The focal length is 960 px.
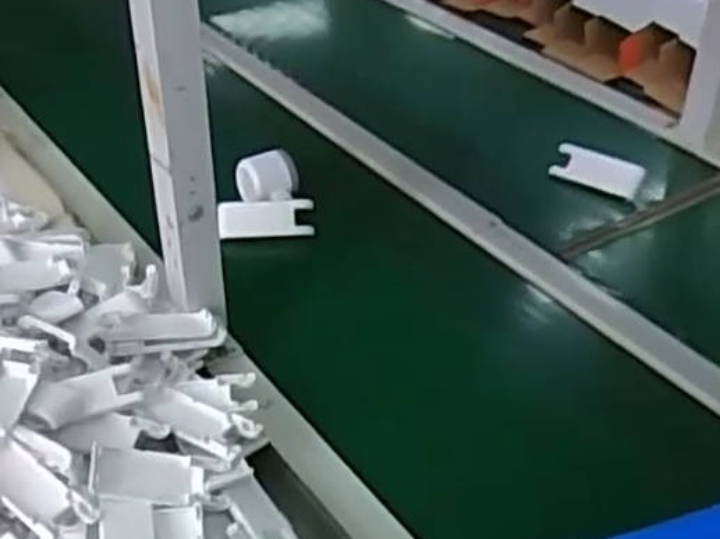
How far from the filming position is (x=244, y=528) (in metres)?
0.691

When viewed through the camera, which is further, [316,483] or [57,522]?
[316,483]

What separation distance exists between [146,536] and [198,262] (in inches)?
9.91

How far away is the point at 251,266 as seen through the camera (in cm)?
106.1

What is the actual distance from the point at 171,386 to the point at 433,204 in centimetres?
44.1

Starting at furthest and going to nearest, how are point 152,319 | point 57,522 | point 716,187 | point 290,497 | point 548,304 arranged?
1. point 716,187
2. point 548,304
3. point 152,319
4. point 290,497
5. point 57,522

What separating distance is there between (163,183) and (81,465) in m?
0.238

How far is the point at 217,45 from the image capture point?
1.356m

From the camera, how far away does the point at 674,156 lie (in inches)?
48.98

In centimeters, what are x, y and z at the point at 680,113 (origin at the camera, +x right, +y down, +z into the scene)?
(40.0, -19.5, 124.0)

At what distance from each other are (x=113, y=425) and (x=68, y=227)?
1.121ft

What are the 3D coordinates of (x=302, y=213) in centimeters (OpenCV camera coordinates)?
(-6.2, -6.0, 103.3)

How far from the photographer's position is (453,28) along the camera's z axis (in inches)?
60.61

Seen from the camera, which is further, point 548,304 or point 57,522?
point 548,304

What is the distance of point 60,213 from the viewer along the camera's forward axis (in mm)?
1052

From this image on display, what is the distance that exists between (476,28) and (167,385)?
93.1 centimetres

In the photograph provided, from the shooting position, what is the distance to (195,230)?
2.650 ft

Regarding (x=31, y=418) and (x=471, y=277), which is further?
(x=471, y=277)

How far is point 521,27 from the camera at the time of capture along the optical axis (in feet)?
4.844

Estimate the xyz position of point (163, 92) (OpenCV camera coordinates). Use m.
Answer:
(-0.155, -0.139, 0.746)

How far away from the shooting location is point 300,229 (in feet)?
3.381

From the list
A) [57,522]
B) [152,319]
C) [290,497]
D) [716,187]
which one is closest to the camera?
[57,522]

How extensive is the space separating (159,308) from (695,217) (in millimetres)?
665
